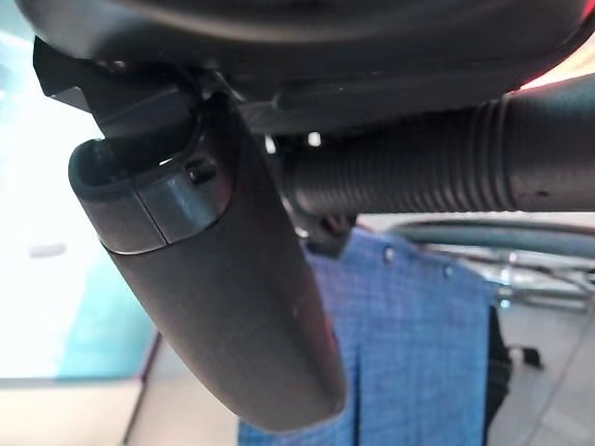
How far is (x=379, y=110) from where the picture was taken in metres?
0.078

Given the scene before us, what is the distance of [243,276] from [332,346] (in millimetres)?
47

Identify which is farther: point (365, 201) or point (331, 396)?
point (365, 201)

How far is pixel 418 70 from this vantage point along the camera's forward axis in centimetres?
6.6

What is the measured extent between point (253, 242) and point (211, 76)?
0.038m

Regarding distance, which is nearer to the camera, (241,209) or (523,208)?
(241,209)

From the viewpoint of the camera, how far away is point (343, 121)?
85 millimetres

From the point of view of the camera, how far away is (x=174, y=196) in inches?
2.60

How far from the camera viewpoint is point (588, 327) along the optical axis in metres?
0.623

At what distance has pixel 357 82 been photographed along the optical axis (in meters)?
0.069

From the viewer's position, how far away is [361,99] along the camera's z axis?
0.074 m

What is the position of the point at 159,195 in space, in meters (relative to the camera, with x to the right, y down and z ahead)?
(-0.029, -0.006, 0.066)

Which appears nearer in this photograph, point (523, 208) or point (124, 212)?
point (124, 212)

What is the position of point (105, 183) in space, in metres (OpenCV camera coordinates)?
(-0.040, -0.008, 0.066)

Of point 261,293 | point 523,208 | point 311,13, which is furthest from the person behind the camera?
point 523,208

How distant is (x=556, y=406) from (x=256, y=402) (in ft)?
2.658

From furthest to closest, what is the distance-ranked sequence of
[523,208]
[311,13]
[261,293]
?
[523,208] > [261,293] > [311,13]

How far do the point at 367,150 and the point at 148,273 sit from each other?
0.119 m

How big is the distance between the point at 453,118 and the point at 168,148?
0.331 feet

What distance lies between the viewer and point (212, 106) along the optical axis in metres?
0.069

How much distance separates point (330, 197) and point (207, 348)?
9.2 centimetres

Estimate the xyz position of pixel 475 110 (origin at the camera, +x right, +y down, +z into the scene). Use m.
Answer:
(0.063, -0.039, 0.111)

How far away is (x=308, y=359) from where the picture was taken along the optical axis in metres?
0.095
